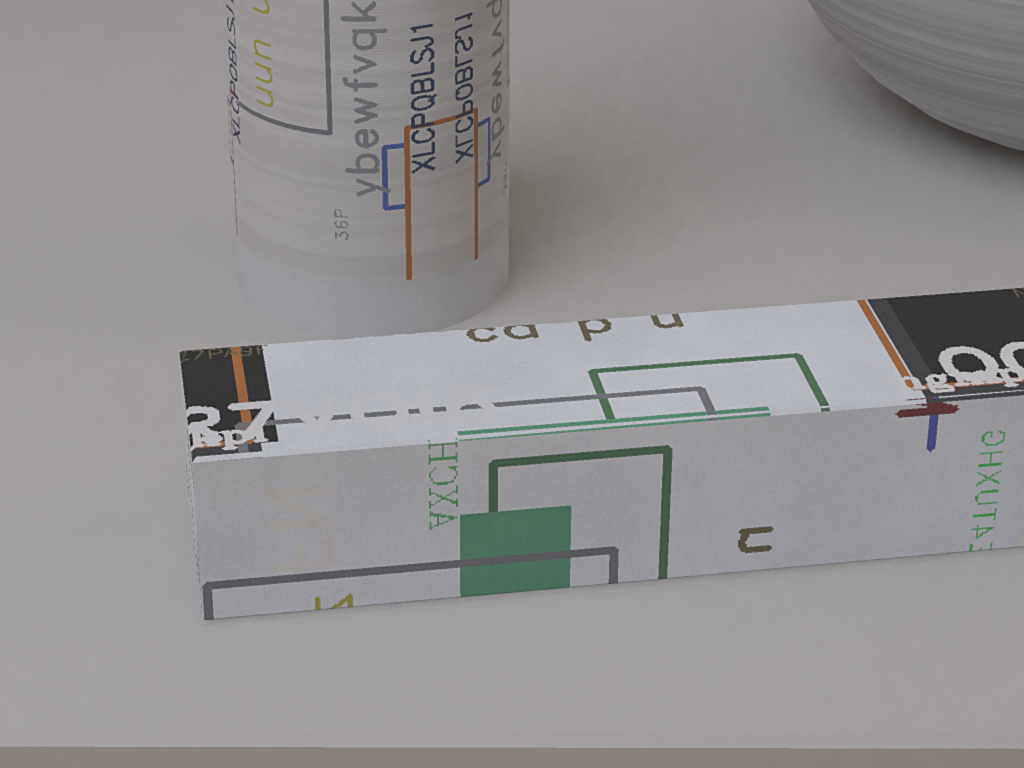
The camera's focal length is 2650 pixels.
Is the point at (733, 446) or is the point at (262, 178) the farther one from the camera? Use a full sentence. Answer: From the camera's viewpoint, the farther of the point at (733, 446) and the point at (262, 178) is the point at (262, 178).
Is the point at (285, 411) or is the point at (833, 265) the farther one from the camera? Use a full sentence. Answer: From the camera's viewpoint, the farther of the point at (285, 411) and the point at (833, 265) is the point at (833, 265).
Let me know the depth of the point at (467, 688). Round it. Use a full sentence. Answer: The range from the camera to the point at (467, 688) is 50 centimetres.
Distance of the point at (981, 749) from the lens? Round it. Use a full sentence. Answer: In this image, the depth of the point at (981, 749) is roughly 49 centimetres.
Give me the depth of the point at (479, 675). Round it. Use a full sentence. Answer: Seen from the camera, the point at (479, 675) lies at a depth of 51 centimetres.
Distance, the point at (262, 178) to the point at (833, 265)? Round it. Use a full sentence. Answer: Between the point at (262, 178) and the point at (833, 265), the distance is 15 centimetres.
